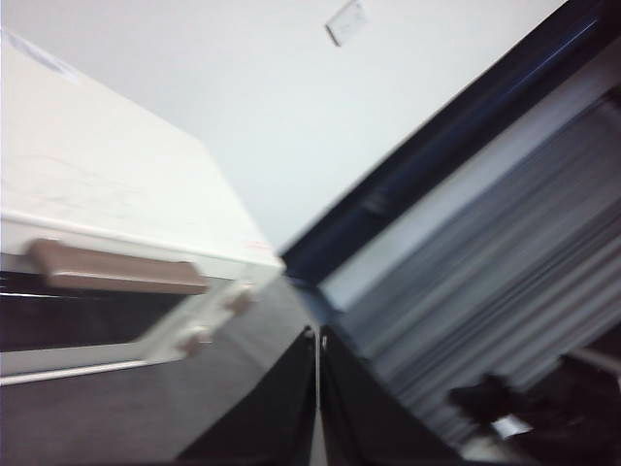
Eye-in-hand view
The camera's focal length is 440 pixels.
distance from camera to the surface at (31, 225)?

232 mm

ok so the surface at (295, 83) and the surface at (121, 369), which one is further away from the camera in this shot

the surface at (295, 83)

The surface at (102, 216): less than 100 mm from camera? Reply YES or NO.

NO

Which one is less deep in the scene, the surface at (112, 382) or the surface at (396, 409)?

the surface at (396, 409)

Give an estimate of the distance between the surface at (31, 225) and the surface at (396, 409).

228 mm

